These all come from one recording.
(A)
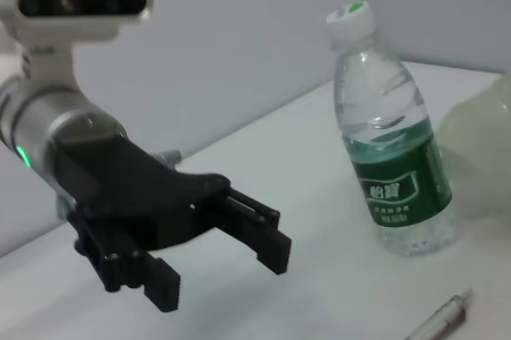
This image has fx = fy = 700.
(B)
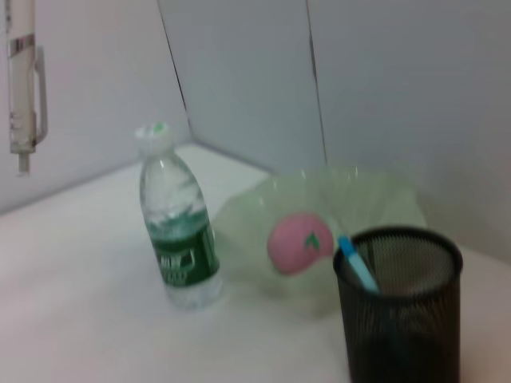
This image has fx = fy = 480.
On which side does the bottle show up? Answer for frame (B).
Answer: left
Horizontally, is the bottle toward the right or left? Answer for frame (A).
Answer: right
